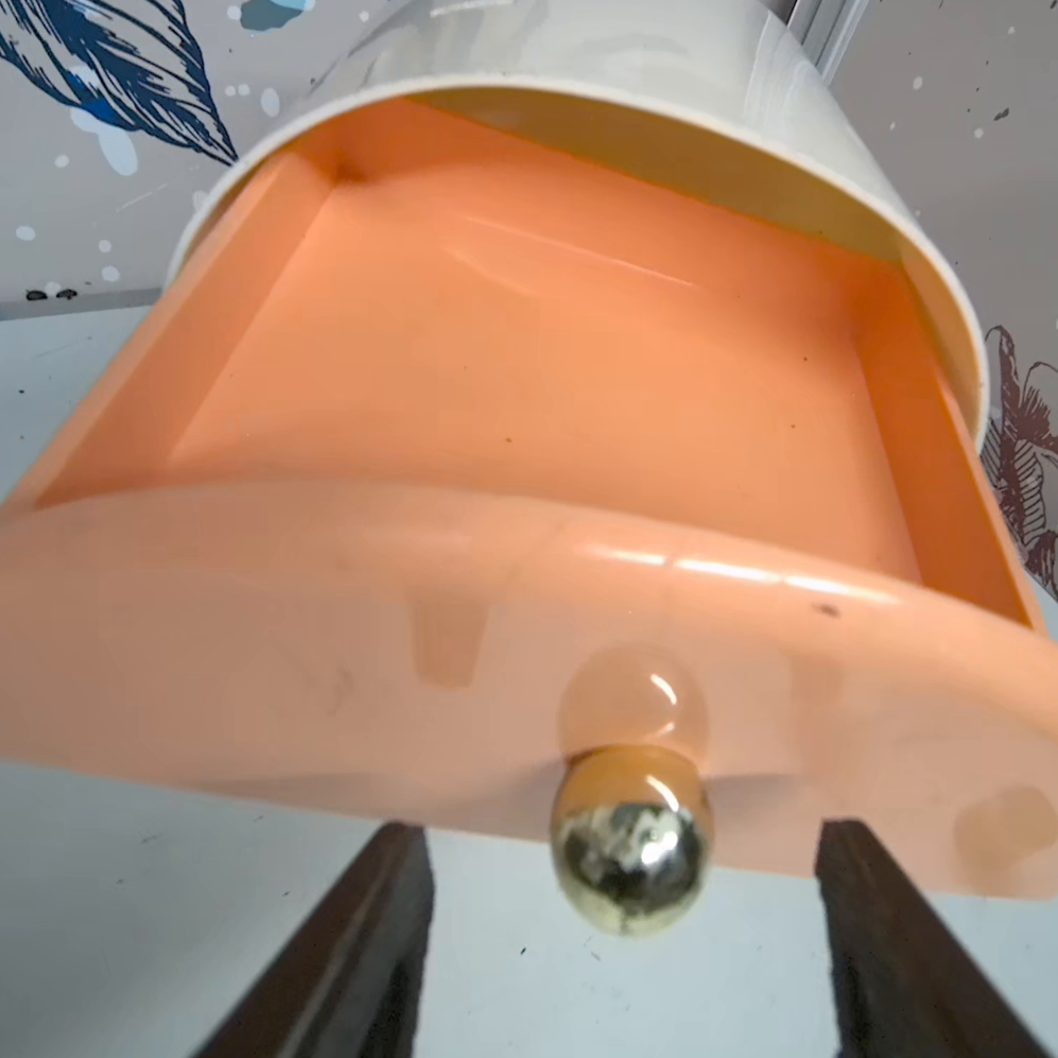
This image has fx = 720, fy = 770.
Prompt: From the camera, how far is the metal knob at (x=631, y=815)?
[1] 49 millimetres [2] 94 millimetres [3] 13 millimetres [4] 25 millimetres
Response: 2

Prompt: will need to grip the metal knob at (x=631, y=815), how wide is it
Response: 22 millimetres

